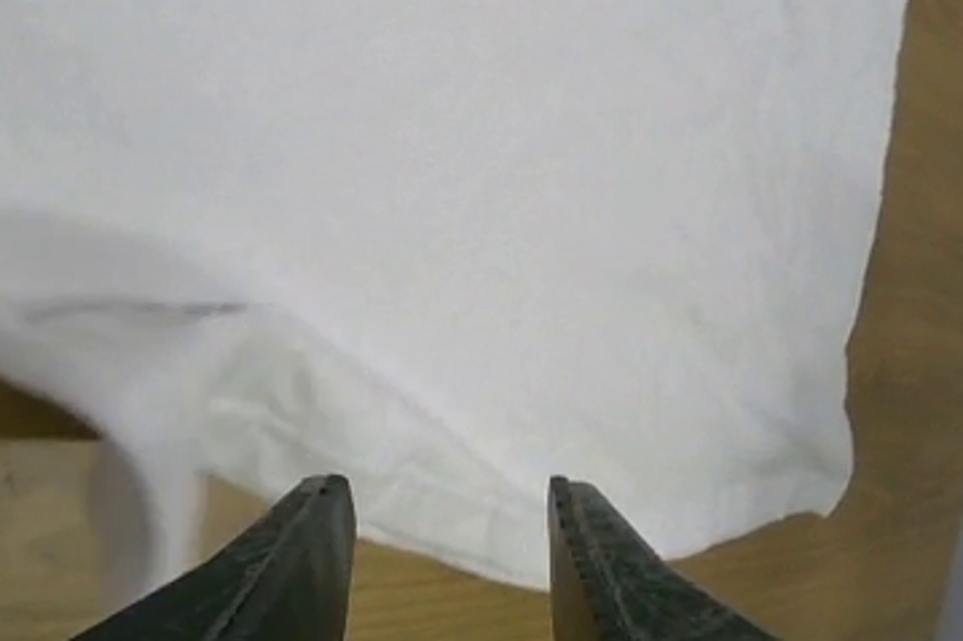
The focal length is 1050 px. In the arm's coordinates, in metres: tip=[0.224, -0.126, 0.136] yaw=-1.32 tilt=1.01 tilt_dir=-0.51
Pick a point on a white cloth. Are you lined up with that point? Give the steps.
White cloth: pixel (384, 105)
Where the gripper would land if lowered straight down: (41, 370)
Offset right in the image ≈ 0.104 m
Offset up in the image ≈ 0.059 m
Image right, in the arm's axes = (cos(yaw), sin(yaw)) = (cos(-1.32), sin(-1.32)) = (0.248, -0.969)
Image up, in the arm's axes = (-sin(yaw), cos(yaw)) = (0.969, 0.248)
Move = offset right × image right + offset up × image up = 0.104 × (0.248, -0.969) + 0.059 × (0.969, 0.248) = (0.083, -0.086) m
Goal = tip + move = (0.224, -0.126) + (0.083, -0.086) = (0.307, -0.212) m
Length of the move = √(0.083² + (-0.086)²) = 0.120 m
Lined up (within 0.02 m)? 0.120 ≥ 0.02, so no
